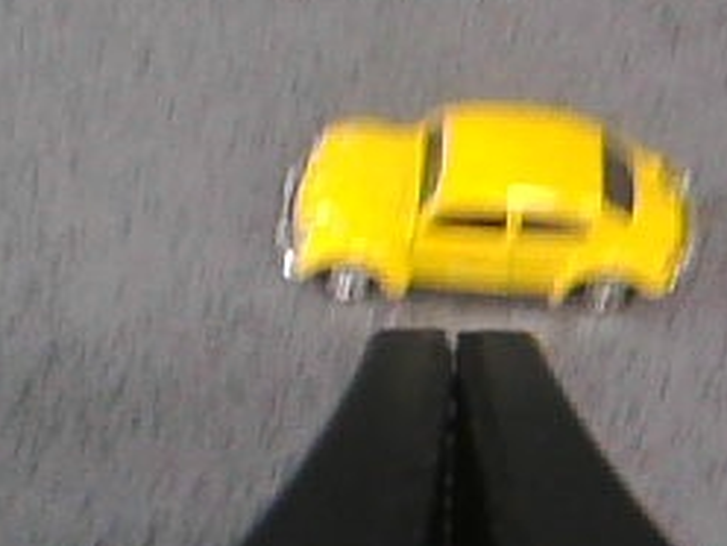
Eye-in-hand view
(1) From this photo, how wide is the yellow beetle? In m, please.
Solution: 0.052 metres
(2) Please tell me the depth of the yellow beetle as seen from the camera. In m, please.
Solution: 0.371 metres
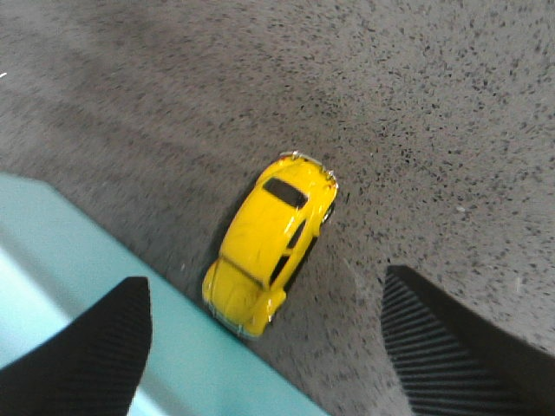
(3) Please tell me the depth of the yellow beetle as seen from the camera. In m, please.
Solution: 0.229 metres
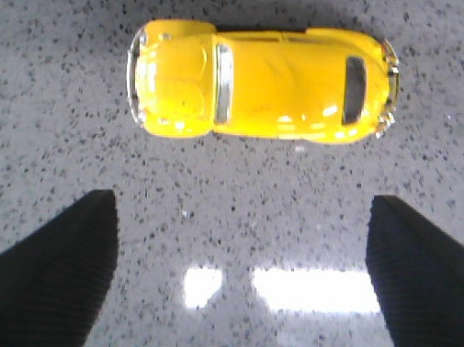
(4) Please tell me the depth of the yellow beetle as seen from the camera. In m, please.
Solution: 0.165 metres
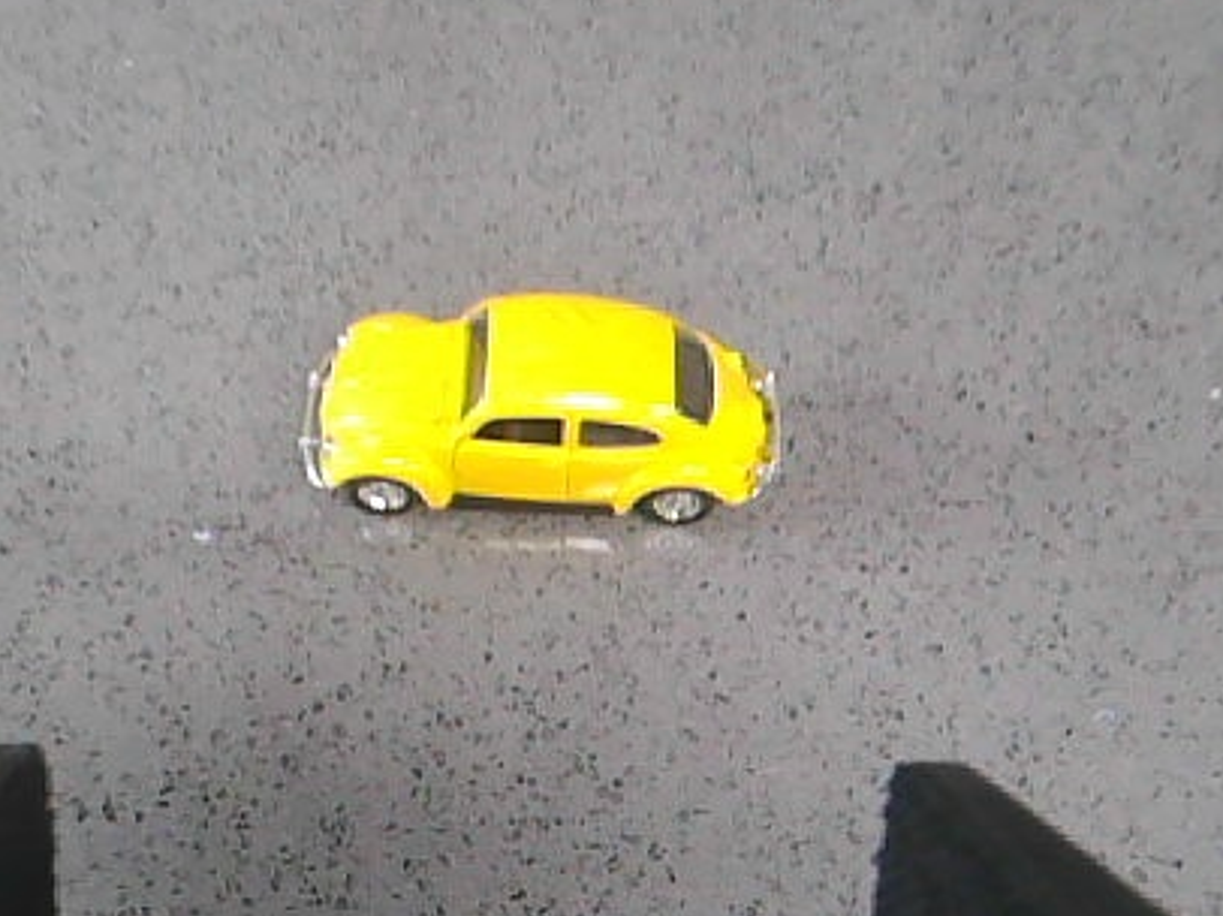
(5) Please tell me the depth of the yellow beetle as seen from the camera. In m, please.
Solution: 0.326 metres
